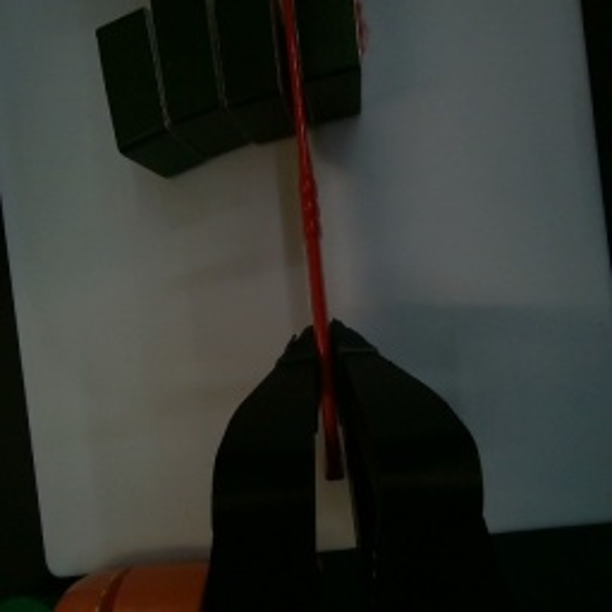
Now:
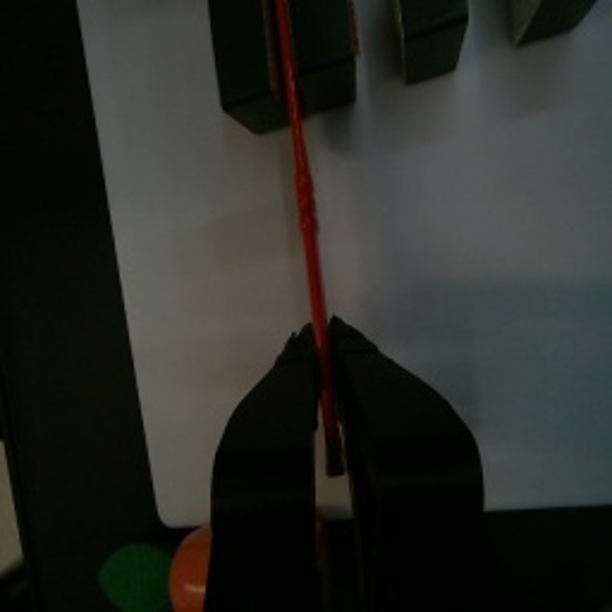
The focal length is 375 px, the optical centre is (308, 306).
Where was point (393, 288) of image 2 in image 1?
[260, 327]
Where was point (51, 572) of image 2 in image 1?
out of view
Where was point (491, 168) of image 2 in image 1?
[338, 219]
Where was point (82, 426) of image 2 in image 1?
out of view
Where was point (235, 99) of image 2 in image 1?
moved
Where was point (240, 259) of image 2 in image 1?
[121, 303]
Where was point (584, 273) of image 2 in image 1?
[419, 309]
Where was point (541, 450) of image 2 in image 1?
hidden
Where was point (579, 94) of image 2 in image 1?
[404, 158]
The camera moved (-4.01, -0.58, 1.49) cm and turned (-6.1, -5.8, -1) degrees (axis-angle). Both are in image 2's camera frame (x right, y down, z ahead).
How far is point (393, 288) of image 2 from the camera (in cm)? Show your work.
Match in image 1: (260, 327)
Lens distortion: small
With the camera's turn undone = (260, 327) rotated by (6.1, 5.8, 1) degrees = (298, 286)
Parallax in x = 298 - 393 = -95 px
Pixels from centre = 298 - 308 = -10 px
Depth = (focal length * move right - pixels from centre * move ahead) / parallax = (375 * (-4.01) - (-10) * 1.49) / (-95) = (-1503.75 - (-14.9)) / (-95) = -1488.85 / (-95) = 15.7 cm
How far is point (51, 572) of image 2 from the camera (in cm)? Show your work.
Match in image 1: out of view, so can't triangulate
Estimated depth ~ 22.6 cm
